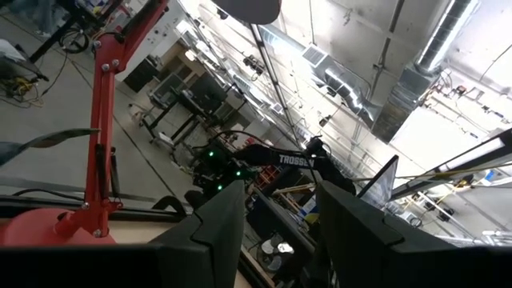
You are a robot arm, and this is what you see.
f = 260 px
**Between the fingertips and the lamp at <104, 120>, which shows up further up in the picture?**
The lamp at <104, 120> is further up in the picture.

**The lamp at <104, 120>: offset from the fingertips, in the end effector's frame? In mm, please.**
In the gripper's own frame, the offset from the fingertips to the lamp at <104, 120> is 218 millimetres to the left, 30 millimetres down and 239 millimetres forward.

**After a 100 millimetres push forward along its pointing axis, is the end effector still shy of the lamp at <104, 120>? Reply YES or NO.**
YES

